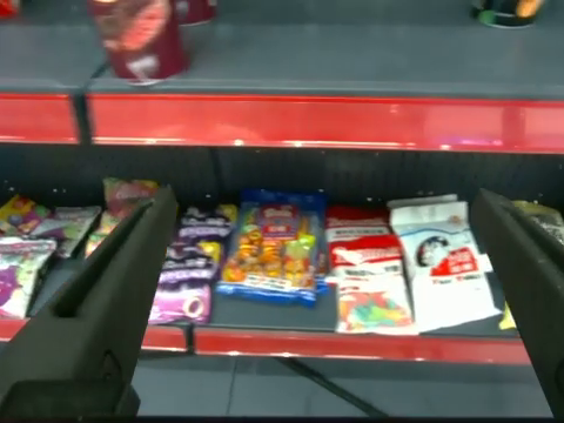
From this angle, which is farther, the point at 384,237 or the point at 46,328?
the point at 384,237

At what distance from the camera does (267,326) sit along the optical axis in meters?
0.596

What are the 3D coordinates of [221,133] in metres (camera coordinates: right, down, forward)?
(-0.049, -0.063, 0.317)

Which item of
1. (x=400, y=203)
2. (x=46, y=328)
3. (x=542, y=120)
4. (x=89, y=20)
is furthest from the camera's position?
(x=400, y=203)

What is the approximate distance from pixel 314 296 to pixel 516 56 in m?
0.414

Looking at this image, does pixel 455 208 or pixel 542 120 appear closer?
pixel 542 120

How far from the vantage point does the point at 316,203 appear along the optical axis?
2.423 feet

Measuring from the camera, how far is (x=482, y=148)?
0.301 meters

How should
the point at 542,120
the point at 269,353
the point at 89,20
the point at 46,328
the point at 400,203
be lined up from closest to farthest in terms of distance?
the point at 46,328 < the point at 542,120 < the point at 89,20 < the point at 269,353 < the point at 400,203

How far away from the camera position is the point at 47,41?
396 millimetres

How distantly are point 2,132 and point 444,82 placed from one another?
376mm

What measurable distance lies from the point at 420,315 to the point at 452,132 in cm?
37.9

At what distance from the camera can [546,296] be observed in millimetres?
85

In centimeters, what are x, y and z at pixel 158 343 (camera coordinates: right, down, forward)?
(-19.8, 21.3, 62.1)

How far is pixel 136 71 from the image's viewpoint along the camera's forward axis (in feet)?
1.029

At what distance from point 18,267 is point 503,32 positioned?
2.640ft

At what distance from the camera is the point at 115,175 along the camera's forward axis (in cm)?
78.8

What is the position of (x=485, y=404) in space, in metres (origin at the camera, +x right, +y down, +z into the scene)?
(0.471, 0.447, 0.856)

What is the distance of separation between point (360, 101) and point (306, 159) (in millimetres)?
408

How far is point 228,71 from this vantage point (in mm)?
333

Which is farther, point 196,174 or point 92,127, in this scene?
point 196,174

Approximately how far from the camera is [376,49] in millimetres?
355

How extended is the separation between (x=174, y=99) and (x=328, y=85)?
12.4 cm
